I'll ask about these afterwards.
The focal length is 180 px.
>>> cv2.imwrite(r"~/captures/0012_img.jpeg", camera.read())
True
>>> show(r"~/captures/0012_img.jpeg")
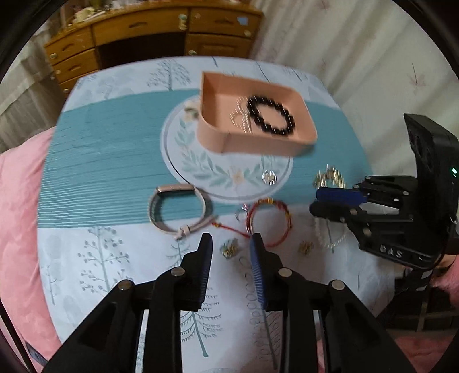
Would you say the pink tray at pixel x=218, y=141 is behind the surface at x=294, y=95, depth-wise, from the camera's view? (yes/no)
No.
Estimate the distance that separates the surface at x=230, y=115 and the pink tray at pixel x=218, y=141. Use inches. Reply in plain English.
The pink tray at pixel x=218, y=141 lies at a distance from the surface at x=230, y=115 of about 3.2in.
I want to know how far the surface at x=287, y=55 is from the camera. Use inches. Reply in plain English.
From where the picture was taken, the surface at x=287, y=55 is about 19.5in away.
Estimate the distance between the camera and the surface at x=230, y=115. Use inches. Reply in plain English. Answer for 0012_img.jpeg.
Relative to the camera, the surface at x=230, y=115 sits at a depth of 10.4in.
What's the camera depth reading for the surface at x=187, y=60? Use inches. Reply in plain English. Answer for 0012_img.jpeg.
The distance from the camera to the surface at x=187, y=60 is 12.0in.
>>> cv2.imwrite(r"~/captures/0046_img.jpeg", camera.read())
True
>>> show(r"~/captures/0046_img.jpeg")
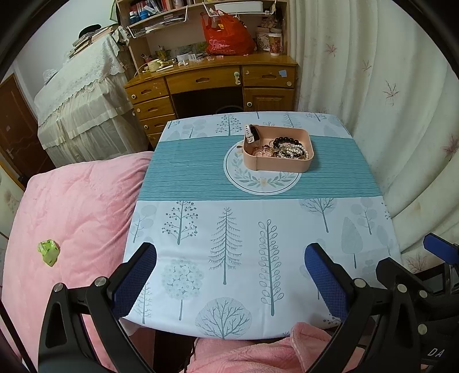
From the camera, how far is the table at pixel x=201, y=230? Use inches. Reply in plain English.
The estimated depth of the table at pixel x=201, y=230 from the camera is 14.3in.
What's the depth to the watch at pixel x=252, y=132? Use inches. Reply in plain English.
Looking through the camera, the watch at pixel x=252, y=132 is about 18.5in away.
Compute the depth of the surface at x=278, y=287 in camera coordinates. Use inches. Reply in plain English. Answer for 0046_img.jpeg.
The surface at x=278, y=287 has a depth from the camera of 11.1in.
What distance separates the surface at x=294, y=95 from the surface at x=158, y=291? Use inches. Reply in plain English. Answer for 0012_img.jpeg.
The surface at x=294, y=95 and the surface at x=158, y=291 sit about 13.4in from each other.
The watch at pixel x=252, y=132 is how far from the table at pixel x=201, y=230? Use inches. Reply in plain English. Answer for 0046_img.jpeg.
The Euclidean distance from the table at pixel x=201, y=230 to the watch at pixel x=252, y=132 measures 11.7in.
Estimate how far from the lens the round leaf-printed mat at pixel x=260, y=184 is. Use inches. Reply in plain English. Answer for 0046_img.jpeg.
The z-distance from the camera to the round leaf-printed mat at pixel x=260, y=184 is 16.1in.
